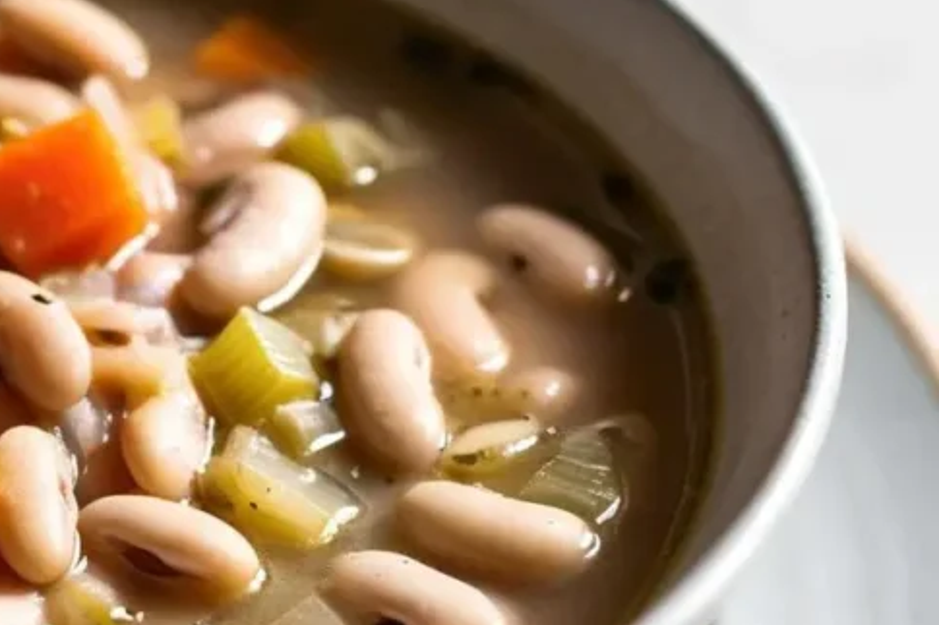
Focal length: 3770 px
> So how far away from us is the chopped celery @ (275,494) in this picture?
around 32.2 centimetres
